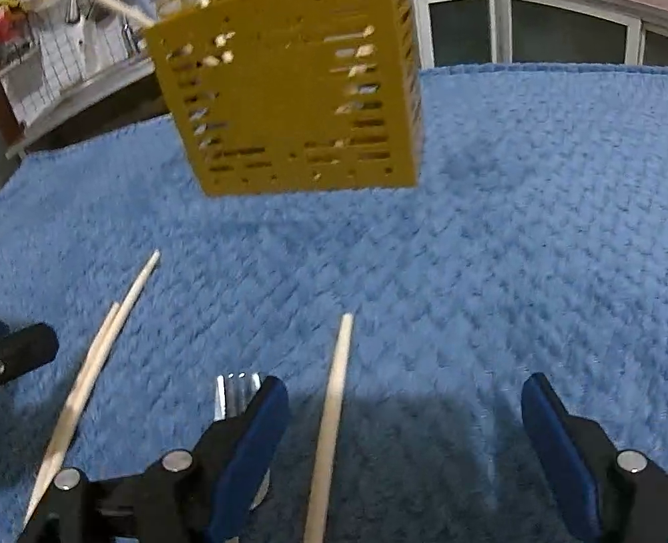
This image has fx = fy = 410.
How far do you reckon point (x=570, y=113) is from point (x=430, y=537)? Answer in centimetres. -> 30.7 cm
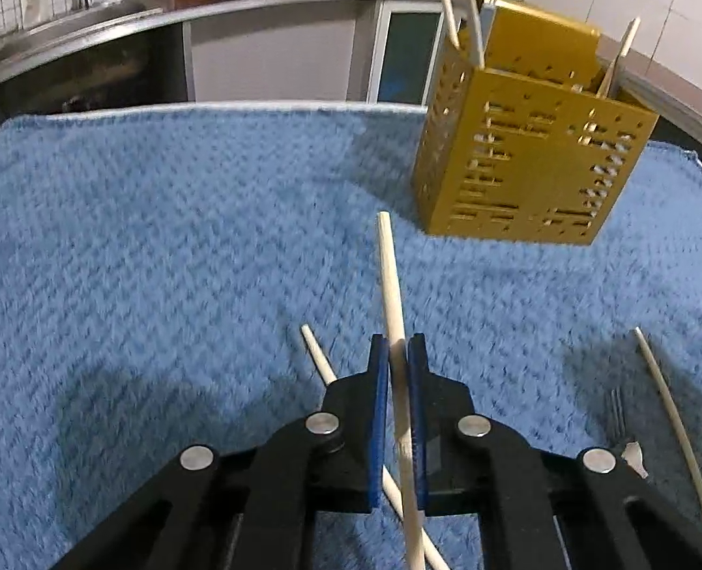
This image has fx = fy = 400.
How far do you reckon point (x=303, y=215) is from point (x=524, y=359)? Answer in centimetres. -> 18.0 cm
